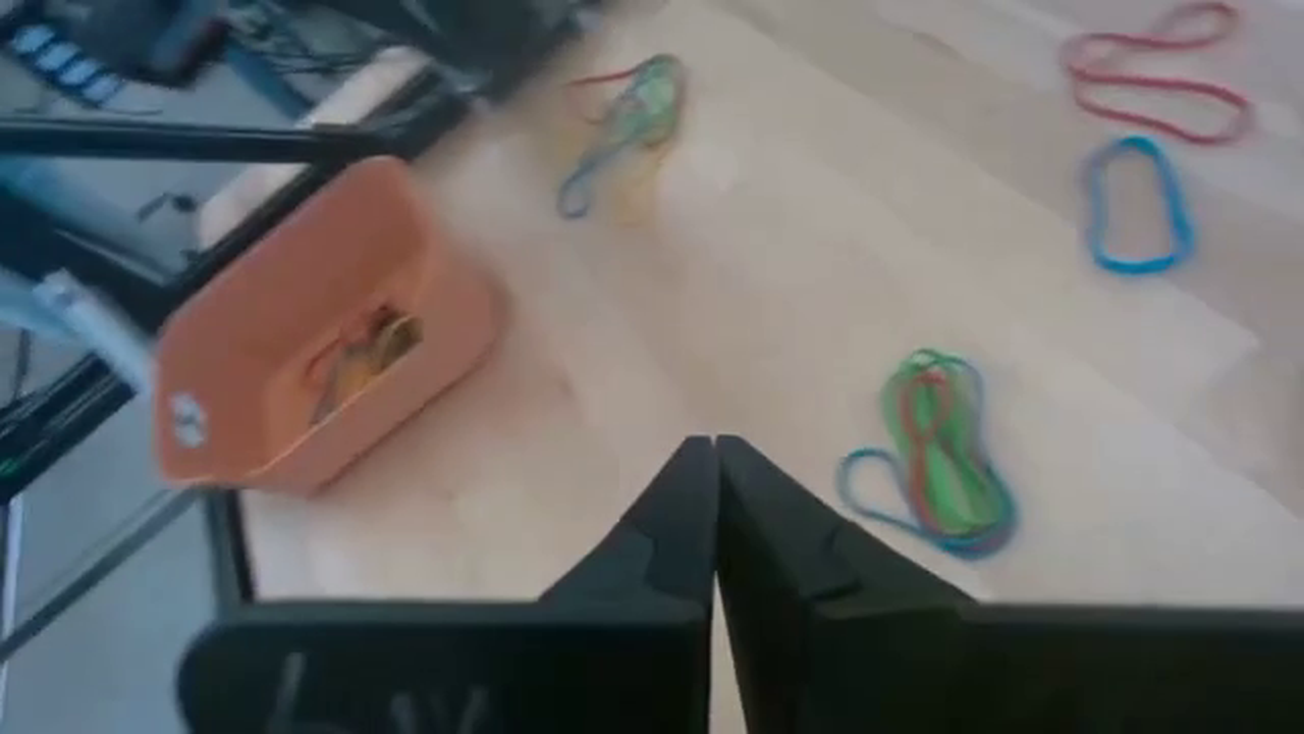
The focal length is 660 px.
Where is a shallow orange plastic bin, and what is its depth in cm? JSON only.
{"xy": [355, 257], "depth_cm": 45.4}
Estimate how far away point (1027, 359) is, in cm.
28.1
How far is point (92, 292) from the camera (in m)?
0.485
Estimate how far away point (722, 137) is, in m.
0.413
